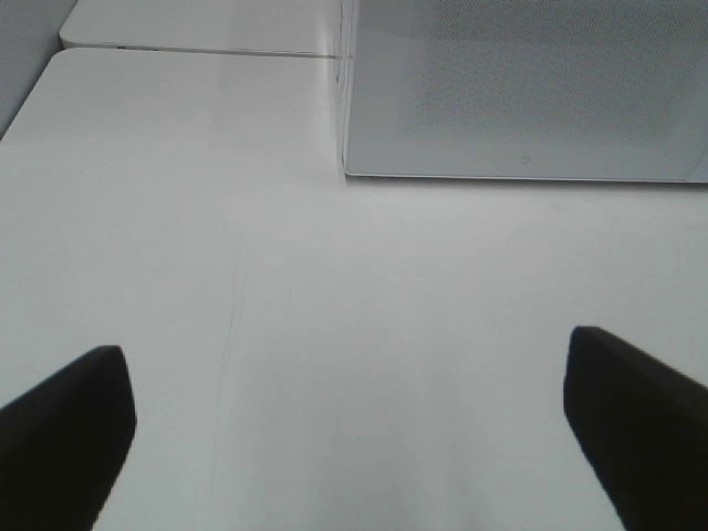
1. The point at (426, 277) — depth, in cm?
About 47.9 cm
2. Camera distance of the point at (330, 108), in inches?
About 25.5 in
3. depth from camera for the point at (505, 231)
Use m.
About 0.522 m
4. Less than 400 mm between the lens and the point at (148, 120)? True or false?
False
